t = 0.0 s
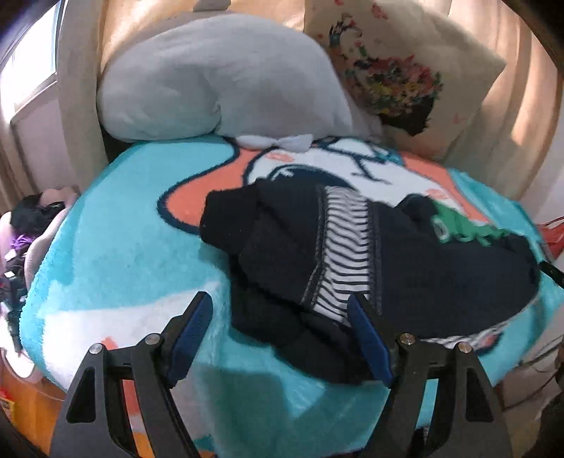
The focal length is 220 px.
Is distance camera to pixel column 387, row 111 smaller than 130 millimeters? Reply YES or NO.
NO.
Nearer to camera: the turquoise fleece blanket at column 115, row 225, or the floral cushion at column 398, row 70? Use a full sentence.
From the camera's viewpoint, the closer of the turquoise fleece blanket at column 115, row 225 and the floral cushion at column 398, row 70 is the turquoise fleece blanket.
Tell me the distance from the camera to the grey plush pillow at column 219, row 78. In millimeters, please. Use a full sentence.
Relative to the camera, the grey plush pillow at column 219, row 78 sits at a depth of 196 millimeters.
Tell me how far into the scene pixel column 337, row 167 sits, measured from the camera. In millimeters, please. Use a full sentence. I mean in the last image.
From where the picture was taken, pixel column 337, row 167 is about 257 millimeters away.
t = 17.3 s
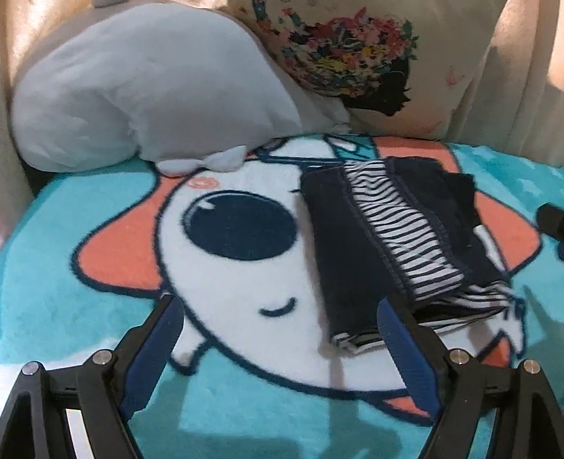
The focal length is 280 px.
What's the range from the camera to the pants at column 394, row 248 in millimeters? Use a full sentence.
The pants at column 394, row 248 appear at a camera distance of 166 millimeters.
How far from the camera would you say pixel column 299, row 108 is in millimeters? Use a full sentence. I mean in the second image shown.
Pixel column 299, row 108 lies at roughly 321 millimeters from the camera.
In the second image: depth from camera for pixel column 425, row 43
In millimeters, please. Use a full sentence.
Pixel column 425, row 43 is at a depth of 237 millimeters.
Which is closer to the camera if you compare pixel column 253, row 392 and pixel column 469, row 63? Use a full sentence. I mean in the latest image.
Of pixel column 253, row 392 and pixel column 469, row 63, the lower depth value goes to pixel column 253, row 392.
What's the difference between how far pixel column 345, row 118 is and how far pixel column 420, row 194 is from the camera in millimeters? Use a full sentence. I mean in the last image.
The difference in camera distance, pixel column 345, row 118 minus pixel column 420, row 194, is 164 millimeters.
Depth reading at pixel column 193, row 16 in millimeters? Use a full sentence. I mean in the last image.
The camera is separated from pixel column 193, row 16 by 223 millimeters.
